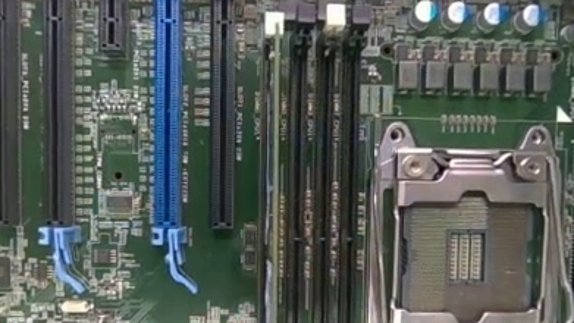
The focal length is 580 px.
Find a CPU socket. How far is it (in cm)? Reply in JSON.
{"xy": [467, 279], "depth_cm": 22.9}
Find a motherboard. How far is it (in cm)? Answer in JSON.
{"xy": [333, 151], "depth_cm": 22.5}
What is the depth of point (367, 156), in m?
0.226
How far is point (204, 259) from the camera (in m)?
0.226
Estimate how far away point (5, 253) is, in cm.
22.3
